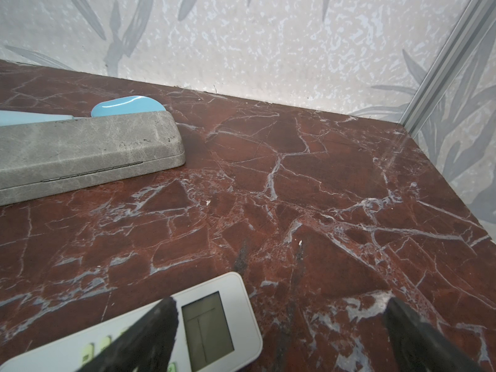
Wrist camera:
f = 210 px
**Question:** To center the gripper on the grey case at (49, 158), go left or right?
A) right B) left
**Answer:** B

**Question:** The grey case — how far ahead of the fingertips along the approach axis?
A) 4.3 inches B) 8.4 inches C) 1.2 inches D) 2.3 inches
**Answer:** A

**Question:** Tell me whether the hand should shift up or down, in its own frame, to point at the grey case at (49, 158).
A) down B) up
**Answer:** B

